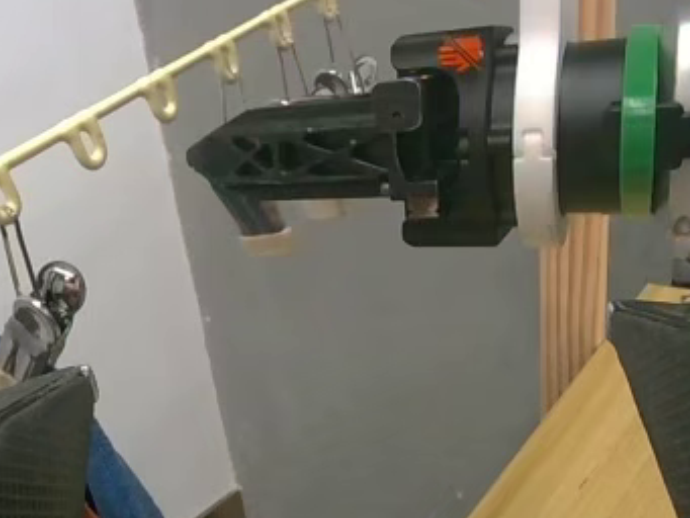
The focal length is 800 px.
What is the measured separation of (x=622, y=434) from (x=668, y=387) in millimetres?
427

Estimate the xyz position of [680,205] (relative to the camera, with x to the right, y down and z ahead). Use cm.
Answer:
(9.0, -1.4, 22.6)

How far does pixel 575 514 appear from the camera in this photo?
0.434 meters

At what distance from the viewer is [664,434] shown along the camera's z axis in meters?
0.099

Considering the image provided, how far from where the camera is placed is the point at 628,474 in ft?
1.510

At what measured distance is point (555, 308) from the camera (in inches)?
25.22

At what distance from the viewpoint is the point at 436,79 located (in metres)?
0.221

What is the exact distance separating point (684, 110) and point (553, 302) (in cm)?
44.5

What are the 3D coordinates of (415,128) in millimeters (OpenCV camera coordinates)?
(18, -33, 215)

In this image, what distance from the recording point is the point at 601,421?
19.87 inches

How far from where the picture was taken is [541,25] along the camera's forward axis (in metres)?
0.220

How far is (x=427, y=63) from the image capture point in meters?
0.224

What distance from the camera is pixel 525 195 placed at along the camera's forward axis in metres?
0.221

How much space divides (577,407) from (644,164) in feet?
1.107

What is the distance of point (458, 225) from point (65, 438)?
0.520 ft

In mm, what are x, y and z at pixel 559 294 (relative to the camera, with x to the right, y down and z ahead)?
(166, 29, 641)
